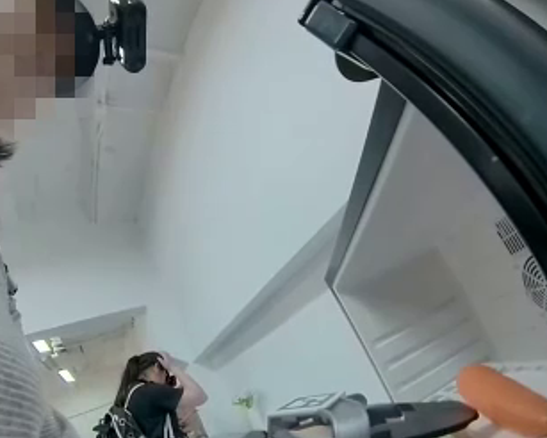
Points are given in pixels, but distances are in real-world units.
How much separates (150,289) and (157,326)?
0.38 metres

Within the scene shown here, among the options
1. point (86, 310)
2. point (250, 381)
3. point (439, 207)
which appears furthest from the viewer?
point (86, 310)

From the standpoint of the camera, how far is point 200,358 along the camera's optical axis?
192.5cm

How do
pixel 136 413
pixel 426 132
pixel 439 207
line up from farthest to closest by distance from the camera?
1. pixel 136 413
2. pixel 439 207
3. pixel 426 132

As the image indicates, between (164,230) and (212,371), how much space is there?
49.15 inches

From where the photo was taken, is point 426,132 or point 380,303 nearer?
point 426,132

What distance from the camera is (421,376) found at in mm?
348

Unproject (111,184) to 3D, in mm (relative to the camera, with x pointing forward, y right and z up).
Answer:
(2251, -1425, 374)

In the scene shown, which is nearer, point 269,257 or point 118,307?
point 269,257

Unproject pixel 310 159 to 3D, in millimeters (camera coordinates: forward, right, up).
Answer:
(969, 129, 210)

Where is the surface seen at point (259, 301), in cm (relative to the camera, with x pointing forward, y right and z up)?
(135.2, -7.4, -42.7)

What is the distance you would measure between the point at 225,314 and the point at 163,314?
1085 mm

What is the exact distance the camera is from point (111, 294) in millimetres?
2114

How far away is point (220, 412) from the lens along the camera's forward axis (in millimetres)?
1783

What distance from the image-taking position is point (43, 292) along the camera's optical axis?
1799mm

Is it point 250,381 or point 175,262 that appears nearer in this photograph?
point 250,381

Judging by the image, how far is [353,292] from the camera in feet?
1.40

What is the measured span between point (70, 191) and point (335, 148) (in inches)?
97.04

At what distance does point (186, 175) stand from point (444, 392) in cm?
172.4

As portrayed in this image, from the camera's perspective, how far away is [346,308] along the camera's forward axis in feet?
1.37

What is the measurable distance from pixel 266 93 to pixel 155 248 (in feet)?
5.77

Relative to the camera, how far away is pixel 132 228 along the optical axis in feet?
8.63

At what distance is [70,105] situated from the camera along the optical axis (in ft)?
5.67
